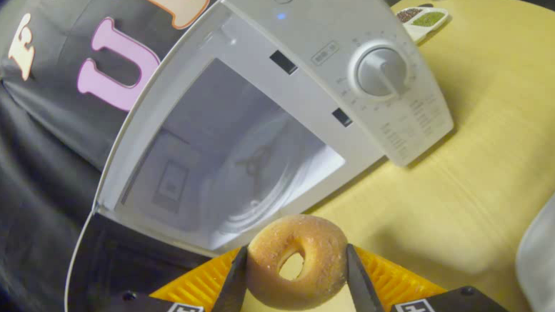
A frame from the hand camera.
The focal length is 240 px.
the point at (373, 305) depth	7.0 centimeters
deeper object, the point at (199, 65) vs the point at (157, 169)	The point at (157, 169)
greater camera distance (the point at (466, 191), the point at (413, 13))	The point at (413, 13)
the point at (233, 308) depth estimate	9.0 centimeters
